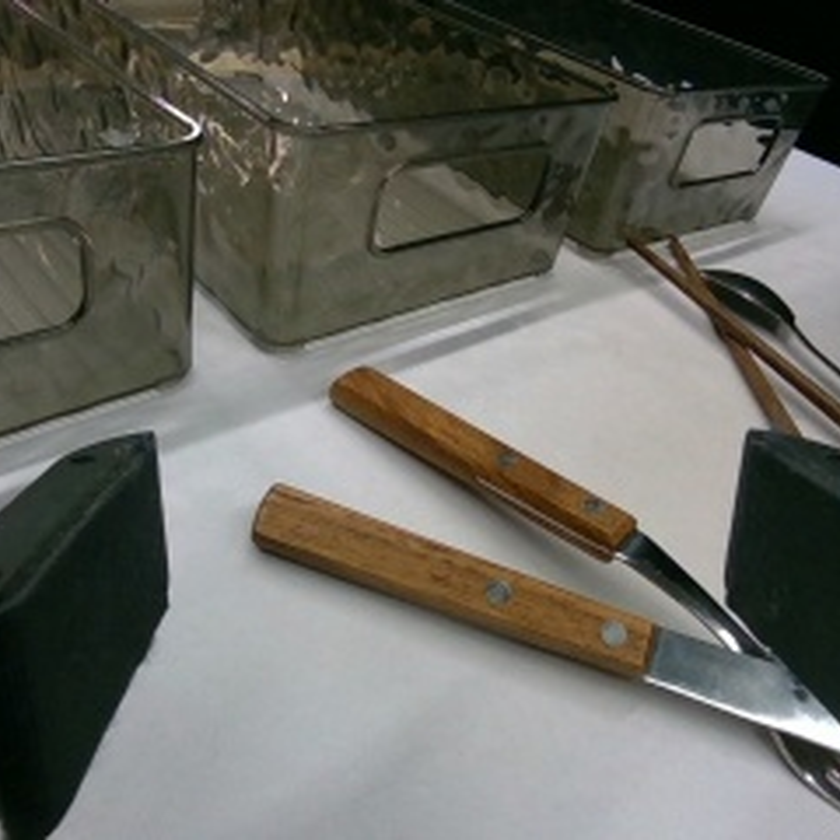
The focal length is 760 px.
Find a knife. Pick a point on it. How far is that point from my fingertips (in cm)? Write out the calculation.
Where the fingertips would meet: pixel (452, 470), depth: about 11.4 cm
Knife: pixel (313, 533), depth: about 18.4 cm
Forward = object depth - fingertip depth = 18.4 - 11.4 = 7.0 cm
Right of the fingertips: about -2.8 cm
Down from the fingertips: about 2.0 cm
Total distance = sqrt(forward^2 + right^2 + down^2) = sqrt(7.0^2 + (-2.8)^2 + 2.0^2) = 7.8 cm
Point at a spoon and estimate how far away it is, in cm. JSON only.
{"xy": [740, 288], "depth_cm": 33.8}
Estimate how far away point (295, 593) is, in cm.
18.3
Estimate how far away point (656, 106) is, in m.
0.31
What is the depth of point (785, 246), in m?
0.41
